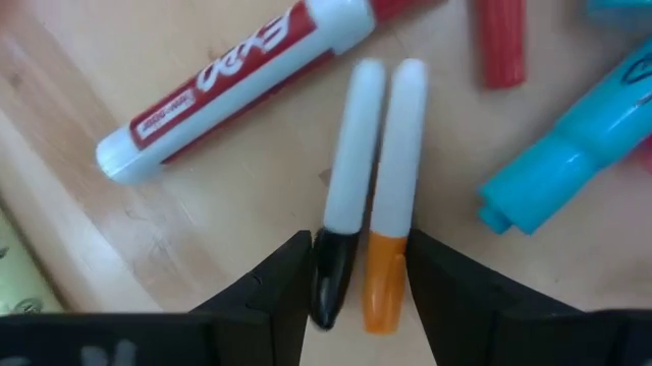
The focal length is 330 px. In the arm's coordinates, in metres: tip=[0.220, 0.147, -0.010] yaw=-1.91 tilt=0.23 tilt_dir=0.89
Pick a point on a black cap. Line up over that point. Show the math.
Black cap: pixel (328, 283)
Going straight down, the gripper lands at: (358, 240)
Error right in the picture ≈ -0.007 m
Error up in the picture ≈ -0.008 m
Picture right, in the arm's axes = (cos(yaw), sin(yaw)) = (cos(-1.91), sin(-1.91)) = (-0.333, -0.943)
Picture up, in the arm's axes = (-sin(yaw), cos(yaw)) = (0.943, -0.333)
Move = error right × picture right + error up × picture up = -0.007 × (-0.333, -0.943) + (-0.008) × (0.943, -0.333) = (-0.005, 0.009) m
New position = tip + move = (0.220, 0.147) + (-0.005, 0.009) = (0.215, 0.156) m
Distance to move = √((-0.005)² + 0.009²) = 0.010 m
Lined up before moving (within 0.02 m)? 0.010 < 0.02, so yes
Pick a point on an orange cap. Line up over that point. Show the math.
Orange cap: pixel (384, 285)
Going straight down, the gripper lands at: (358, 240)
Error right in the picture ≈ 0.010 m
Error up in the picture ≈ -0.007 m
Picture right, in the arm's axes = (cos(yaw), sin(yaw)) = (cos(-1.91), sin(-1.91)) = (-0.333, -0.943)
Picture up, in the arm's axes = (-sin(yaw), cos(yaw)) = (0.943, -0.333)
Move = error right × picture right + error up × picture up = 0.010 × (-0.333, -0.943) + (-0.007) × (0.943, -0.333) = (-0.010, -0.007) m
New position = tip + move = (0.220, 0.147) + (-0.010, -0.007) = (0.210, 0.140) m
Distance to move = √((-0.010)² + (-0.007)²) = 0.012 m
Lined up before moving (within 0.02 m)? 0.012 < 0.02, so yes
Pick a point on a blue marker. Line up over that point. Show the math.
Blue marker: pixel (576, 137)
Going straight down, the gripper lands at: (358, 240)
Error right in the picture ≈ 0.052 m
Error up in the picture ≈ 0.038 m
Picture right, in the arm's axes = (cos(yaw), sin(yaw)) = (cos(-1.91), sin(-1.91)) = (-0.333, -0.943)
Picture up, in the arm's axes = (-sin(yaw), cos(yaw)) = (0.943, -0.333)
Move = error right × picture right + error up × picture up = 0.052 × (-0.333, -0.943) + 0.038 × (0.943, -0.333) = (0.019, -0.062) m
New position = tip + move = (0.220, 0.147) + (0.019, -0.062) = (0.239, 0.085) m
Distance to move = √(0.019² + (-0.062)²) = 0.065 m
Lined up before moving (within 0.02 m)? 0.065 ≥ 0.02, so no
